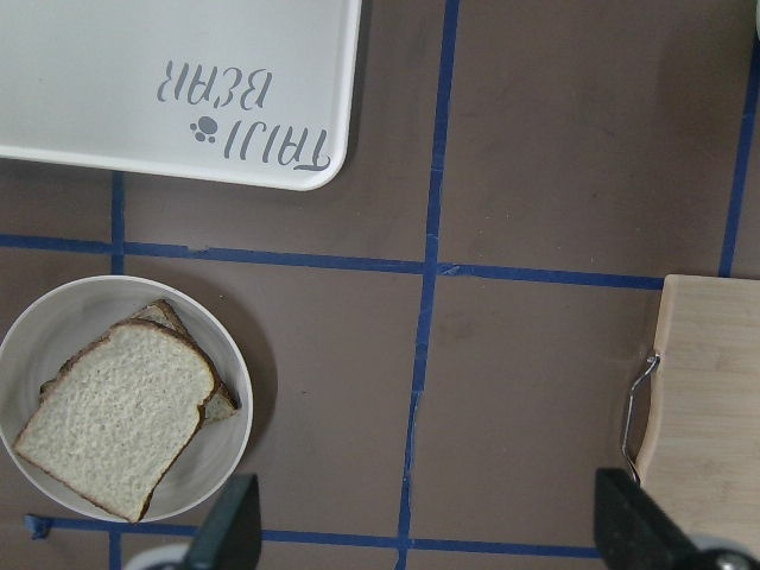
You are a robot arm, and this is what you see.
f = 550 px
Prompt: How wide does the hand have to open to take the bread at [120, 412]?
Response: Maybe 10.6 centimeters.

